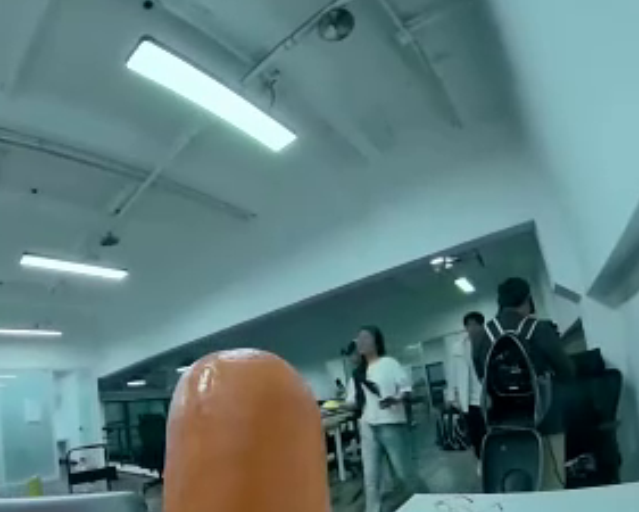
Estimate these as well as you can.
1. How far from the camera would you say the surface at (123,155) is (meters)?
2.712 meters
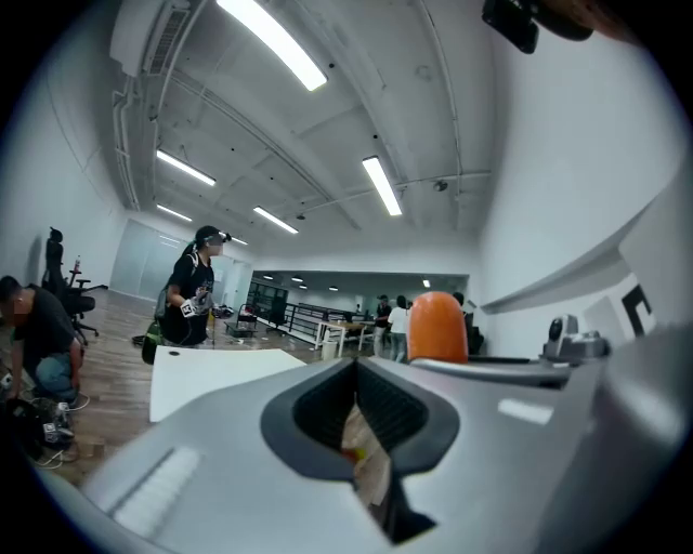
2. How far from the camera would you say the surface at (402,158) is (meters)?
1.952 meters
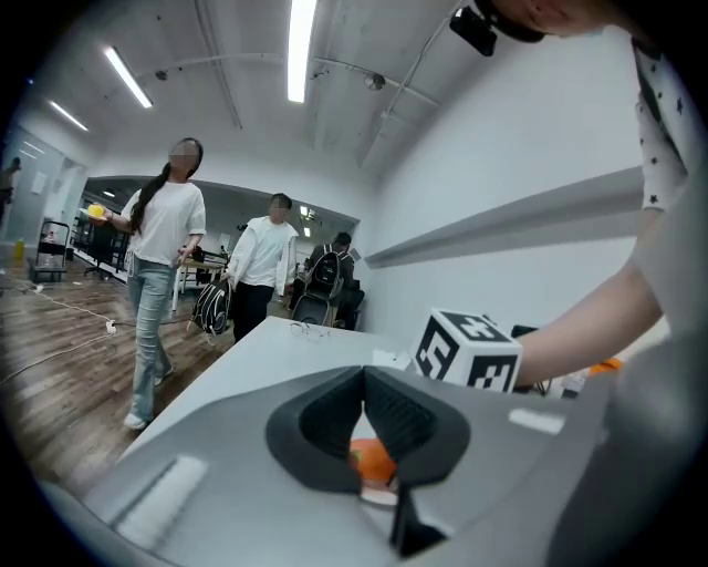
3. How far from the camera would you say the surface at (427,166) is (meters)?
1.264 meters
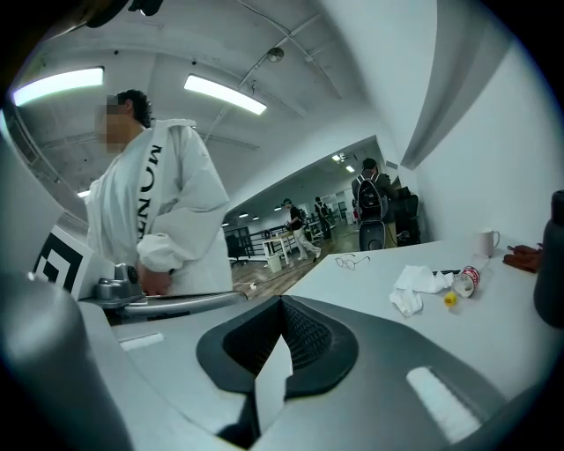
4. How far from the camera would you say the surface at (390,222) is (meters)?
1.167 meters
